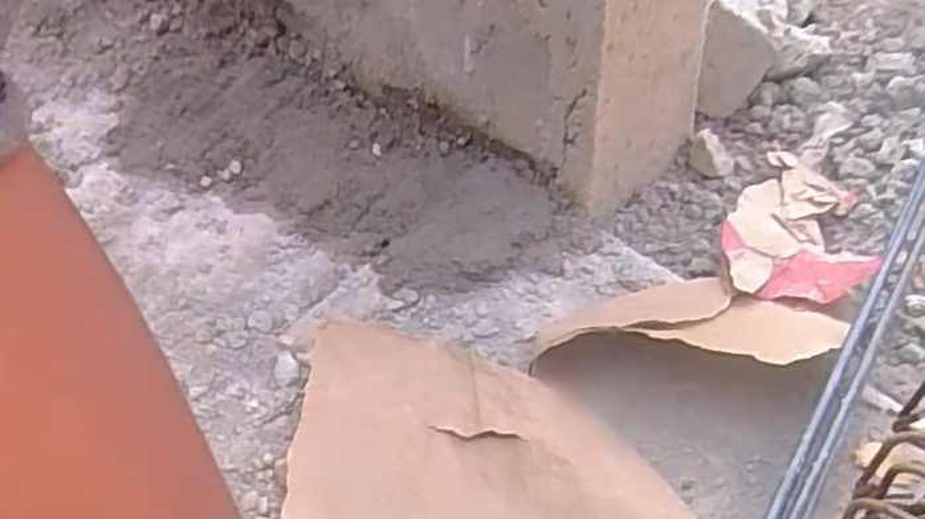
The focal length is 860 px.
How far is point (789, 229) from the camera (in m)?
0.60
